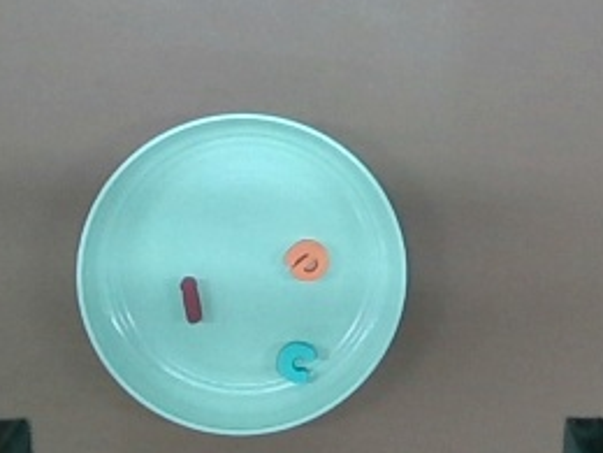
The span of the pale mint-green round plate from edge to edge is 197 mm.
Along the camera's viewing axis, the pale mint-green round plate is 559 mm out.
